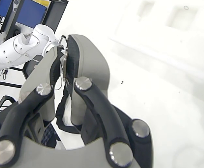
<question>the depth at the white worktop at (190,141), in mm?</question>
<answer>336 mm</answer>
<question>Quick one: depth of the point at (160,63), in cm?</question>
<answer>38.5 cm</answer>
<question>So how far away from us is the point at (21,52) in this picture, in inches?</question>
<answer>18.6 in</answer>
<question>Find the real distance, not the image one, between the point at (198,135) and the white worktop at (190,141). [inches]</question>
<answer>0.7 in</answer>
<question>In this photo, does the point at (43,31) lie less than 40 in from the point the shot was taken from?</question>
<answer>yep</answer>
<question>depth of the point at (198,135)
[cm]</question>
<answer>32.8 cm</answer>
